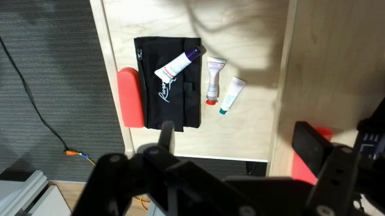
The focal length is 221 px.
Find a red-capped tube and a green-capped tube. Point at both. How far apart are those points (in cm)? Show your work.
Red-capped tube: at (214, 80), depth ≈ 35.6 cm
Green-capped tube: at (233, 94), depth ≈ 37.2 cm
Offset in the image plane ≈ 4.0 cm
Depth offset = 37.2 - 35.6 = 1.6 cm
Straight-line distance = √(offset in the image plane² + depth offset²) = √(4.0² + 1.6²) = 4.3 cm
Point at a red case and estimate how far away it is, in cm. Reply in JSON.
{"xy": [131, 99], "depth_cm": 38.9}
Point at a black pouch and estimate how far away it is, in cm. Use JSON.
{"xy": [168, 111], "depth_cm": 39.2}
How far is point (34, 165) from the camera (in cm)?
163.3
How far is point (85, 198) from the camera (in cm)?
8.3
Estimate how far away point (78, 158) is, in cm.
154.0
